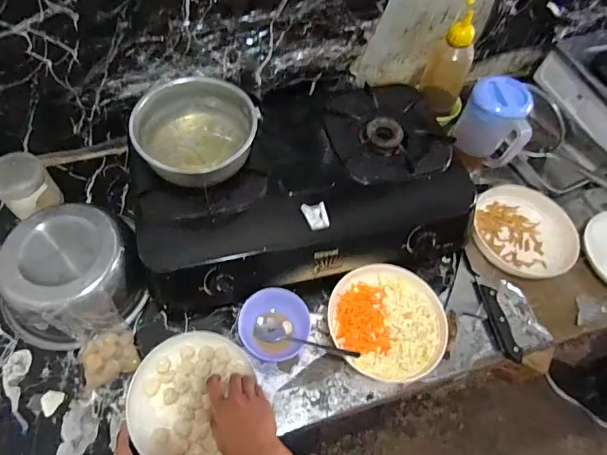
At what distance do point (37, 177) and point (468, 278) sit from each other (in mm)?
790

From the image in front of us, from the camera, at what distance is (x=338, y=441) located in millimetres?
1361

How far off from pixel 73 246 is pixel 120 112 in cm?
27.7

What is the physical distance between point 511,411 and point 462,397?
0.566 ft

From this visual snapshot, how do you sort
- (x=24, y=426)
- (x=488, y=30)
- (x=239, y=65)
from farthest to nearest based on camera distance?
(x=488, y=30) > (x=239, y=65) > (x=24, y=426)

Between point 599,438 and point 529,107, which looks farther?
point 599,438

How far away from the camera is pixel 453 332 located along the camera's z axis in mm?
709

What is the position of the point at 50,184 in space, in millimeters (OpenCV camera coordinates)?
(-469, -80, 718)

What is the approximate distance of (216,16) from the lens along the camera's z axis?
2.153 ft

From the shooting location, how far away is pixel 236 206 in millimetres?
673

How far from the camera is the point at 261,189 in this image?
0.691 m

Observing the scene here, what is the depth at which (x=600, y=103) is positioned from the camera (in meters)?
0.924

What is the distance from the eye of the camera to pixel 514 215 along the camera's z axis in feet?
2.784

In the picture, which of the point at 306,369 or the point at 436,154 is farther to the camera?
the point at 436,154

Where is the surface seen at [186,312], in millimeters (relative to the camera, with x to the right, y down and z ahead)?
(-203, 145, 687)

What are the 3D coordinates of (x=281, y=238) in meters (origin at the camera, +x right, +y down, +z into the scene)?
(-0.047, 0.021, 0.793)

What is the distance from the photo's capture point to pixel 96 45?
62.6 centimetres

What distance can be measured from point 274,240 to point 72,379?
1.342ft

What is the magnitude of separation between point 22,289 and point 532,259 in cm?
88.1

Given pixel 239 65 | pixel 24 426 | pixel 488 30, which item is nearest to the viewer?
pixel 24 426

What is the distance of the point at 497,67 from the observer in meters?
1.029

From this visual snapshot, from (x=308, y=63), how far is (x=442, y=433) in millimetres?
1300

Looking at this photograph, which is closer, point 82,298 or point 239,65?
point 82,298
